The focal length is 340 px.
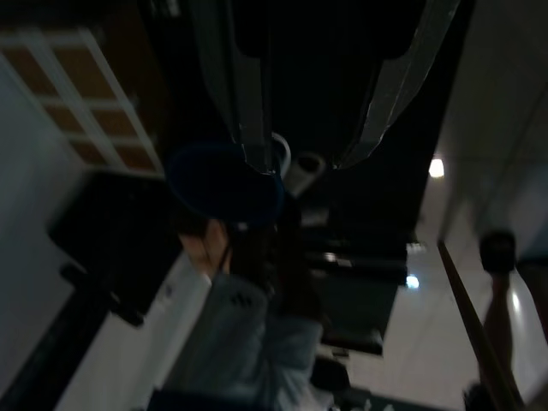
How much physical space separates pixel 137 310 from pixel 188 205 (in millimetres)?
421

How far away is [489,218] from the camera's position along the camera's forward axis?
3.573ft

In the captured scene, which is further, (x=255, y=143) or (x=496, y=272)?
(x=496, y=272)

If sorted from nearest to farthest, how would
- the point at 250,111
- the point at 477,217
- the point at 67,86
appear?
the point at 250,111 → the point at 67,86 → the point at 477,217

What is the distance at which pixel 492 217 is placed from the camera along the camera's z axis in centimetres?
108.2

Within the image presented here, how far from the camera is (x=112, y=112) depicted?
2.538 feet

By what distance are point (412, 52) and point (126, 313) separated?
1117 millimetres

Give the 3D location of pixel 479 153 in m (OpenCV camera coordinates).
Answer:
(0.567, -0.152, 0.918)

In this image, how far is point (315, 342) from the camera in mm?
916

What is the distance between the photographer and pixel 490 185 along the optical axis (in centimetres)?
98.6

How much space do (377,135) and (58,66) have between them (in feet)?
2.701

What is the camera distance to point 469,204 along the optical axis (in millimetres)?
1057

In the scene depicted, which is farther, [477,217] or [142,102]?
[477,217]

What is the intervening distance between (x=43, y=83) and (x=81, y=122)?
0.108 meters

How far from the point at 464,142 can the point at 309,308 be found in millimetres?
615

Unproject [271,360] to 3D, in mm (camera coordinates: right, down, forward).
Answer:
(-1, 376, 844)

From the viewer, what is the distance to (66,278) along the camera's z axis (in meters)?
0.902

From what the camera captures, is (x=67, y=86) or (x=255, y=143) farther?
(x=67, y=86)

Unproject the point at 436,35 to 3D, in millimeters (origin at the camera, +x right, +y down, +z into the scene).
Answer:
(31, -33, 64)

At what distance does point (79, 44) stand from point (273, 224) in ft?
2.226

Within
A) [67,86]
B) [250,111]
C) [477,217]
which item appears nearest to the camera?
[250,111]

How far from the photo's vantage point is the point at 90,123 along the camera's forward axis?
821mm

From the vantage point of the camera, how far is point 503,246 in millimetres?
1075
